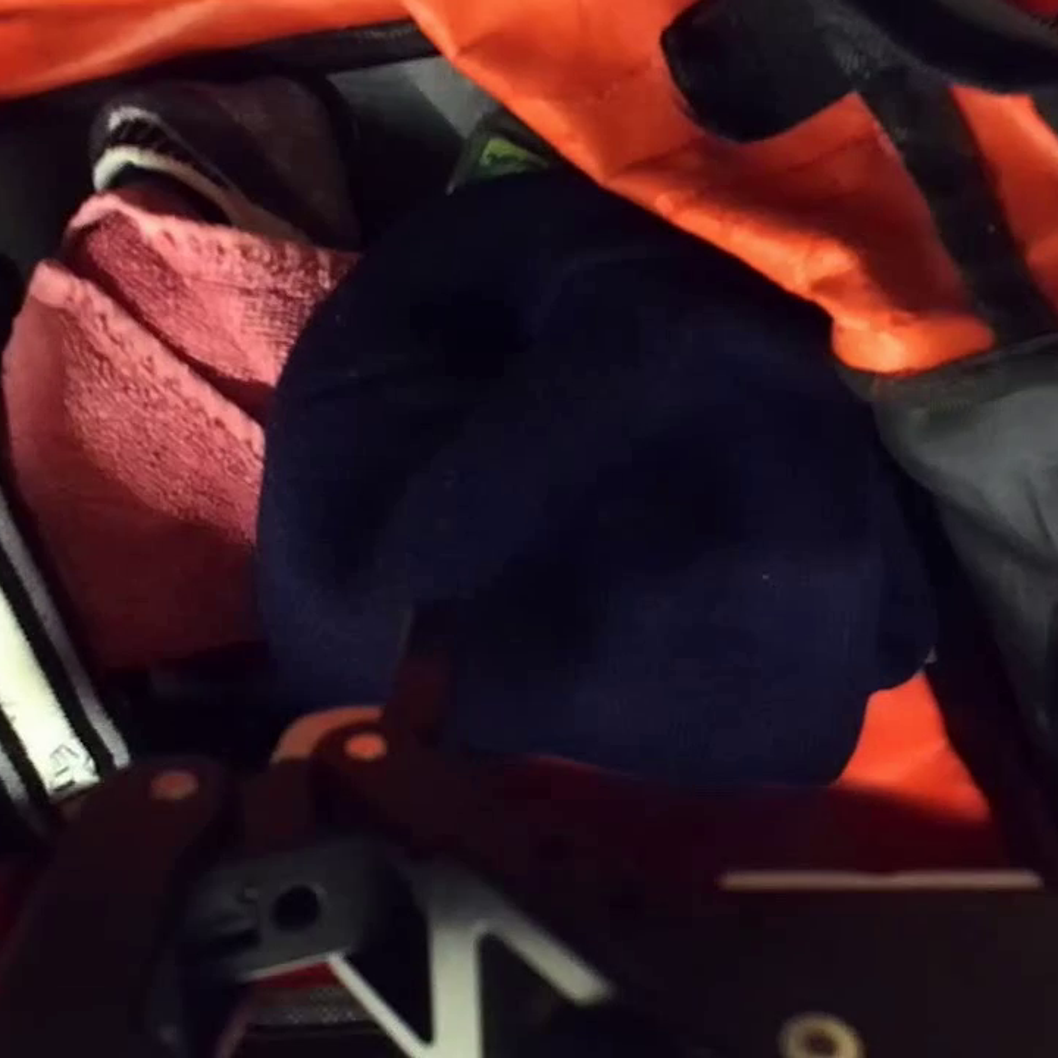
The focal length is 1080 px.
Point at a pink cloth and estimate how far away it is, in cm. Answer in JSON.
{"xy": [169, 306], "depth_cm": 27.1}
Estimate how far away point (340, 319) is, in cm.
24.7
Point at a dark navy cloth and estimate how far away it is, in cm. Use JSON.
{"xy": [581, 468], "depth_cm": 24.8}
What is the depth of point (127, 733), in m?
0.325
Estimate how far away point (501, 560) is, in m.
0.249
